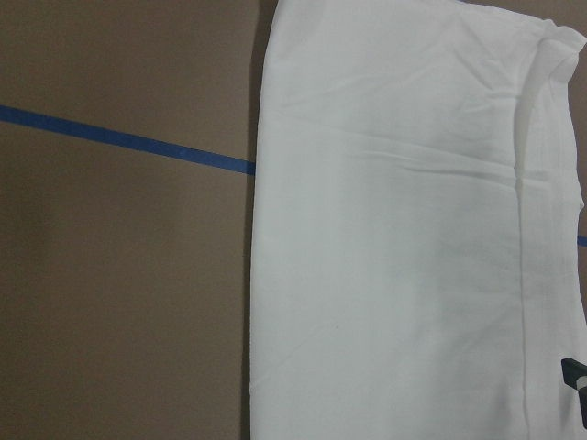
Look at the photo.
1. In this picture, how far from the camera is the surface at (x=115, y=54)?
297 mm
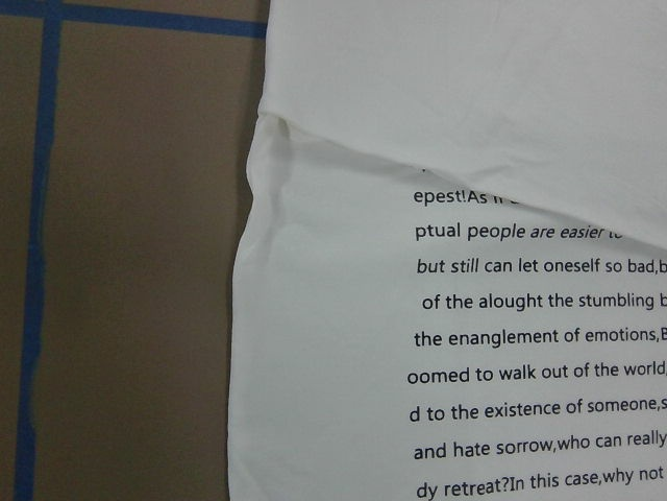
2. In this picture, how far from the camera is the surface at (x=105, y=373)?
266 mm
